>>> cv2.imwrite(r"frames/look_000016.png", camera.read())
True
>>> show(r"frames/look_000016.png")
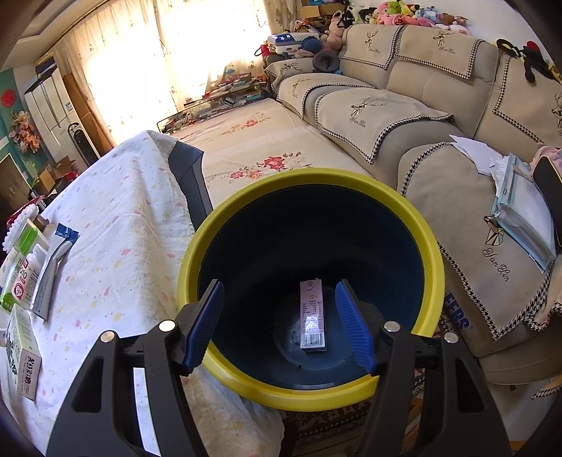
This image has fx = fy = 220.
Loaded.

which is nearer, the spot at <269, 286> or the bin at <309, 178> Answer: bin at <309, 178>
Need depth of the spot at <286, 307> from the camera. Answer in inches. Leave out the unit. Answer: 14.0
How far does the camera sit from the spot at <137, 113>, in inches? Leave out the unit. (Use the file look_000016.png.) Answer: 75.2
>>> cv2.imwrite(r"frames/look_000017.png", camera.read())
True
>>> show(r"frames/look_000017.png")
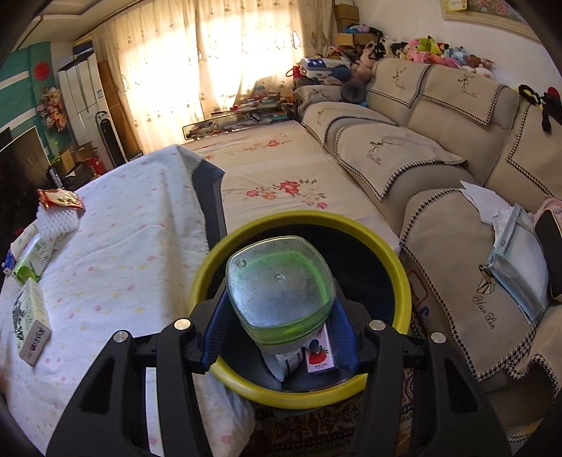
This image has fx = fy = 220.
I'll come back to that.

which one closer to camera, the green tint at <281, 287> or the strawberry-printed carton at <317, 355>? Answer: green tint
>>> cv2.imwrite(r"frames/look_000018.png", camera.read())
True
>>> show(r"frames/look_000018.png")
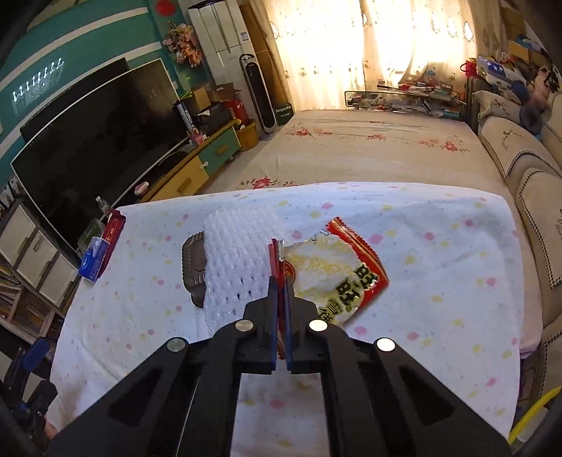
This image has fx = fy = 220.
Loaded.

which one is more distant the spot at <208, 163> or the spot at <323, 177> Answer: spot at <208, 163>
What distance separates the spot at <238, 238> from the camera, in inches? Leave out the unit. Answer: 6.3
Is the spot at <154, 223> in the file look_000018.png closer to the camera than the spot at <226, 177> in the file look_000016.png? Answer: Yes.
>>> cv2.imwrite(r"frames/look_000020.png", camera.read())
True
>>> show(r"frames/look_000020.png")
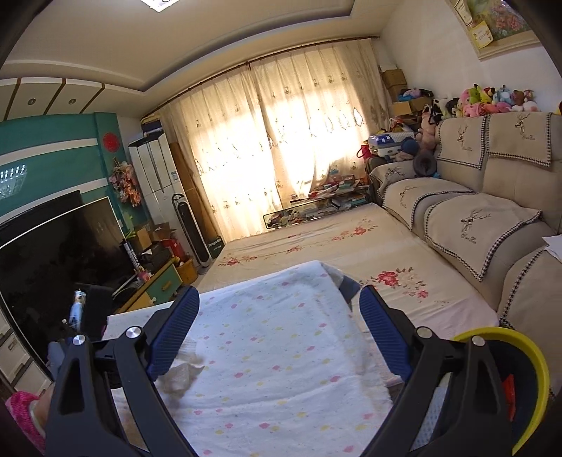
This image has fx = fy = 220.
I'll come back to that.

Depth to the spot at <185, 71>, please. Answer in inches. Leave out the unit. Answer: 74.4
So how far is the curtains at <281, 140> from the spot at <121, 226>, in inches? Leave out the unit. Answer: 83.8
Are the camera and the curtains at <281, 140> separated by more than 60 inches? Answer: Yes.
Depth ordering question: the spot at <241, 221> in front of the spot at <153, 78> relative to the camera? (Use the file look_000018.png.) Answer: Yes.
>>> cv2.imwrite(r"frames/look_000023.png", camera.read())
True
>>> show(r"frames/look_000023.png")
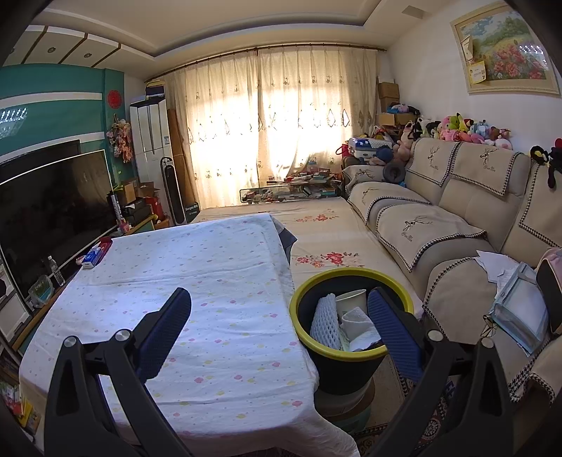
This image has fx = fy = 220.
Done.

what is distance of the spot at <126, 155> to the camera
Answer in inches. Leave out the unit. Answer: 79.6
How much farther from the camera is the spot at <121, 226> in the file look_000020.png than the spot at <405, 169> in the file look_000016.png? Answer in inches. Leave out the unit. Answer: 49.6
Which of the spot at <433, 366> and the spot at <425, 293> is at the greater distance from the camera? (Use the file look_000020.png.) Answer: spot at <425, 293>
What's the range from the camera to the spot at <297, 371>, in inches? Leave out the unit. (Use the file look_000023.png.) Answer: 8.5
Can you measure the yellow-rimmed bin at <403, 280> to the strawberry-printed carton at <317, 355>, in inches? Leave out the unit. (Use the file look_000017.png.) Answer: 8.6
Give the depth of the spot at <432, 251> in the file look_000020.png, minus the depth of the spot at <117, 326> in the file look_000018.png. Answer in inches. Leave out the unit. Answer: 34.6
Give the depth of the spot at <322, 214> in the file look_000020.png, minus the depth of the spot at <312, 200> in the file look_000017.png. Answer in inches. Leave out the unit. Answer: 50.5
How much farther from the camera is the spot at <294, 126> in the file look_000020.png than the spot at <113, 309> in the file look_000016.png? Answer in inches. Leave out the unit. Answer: 90.9
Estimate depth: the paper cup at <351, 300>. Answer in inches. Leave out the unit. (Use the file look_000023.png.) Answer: 16.2
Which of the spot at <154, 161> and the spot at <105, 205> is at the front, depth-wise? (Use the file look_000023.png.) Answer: spot at <105, 205>
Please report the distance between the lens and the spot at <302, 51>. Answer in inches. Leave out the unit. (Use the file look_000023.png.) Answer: 83.8
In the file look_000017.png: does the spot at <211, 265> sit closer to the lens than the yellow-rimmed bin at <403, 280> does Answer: No.
